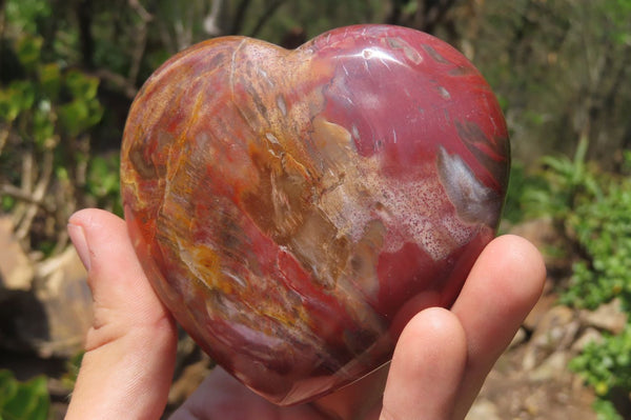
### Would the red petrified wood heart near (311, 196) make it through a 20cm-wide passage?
Yes

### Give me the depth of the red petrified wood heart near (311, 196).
About 22.6cm

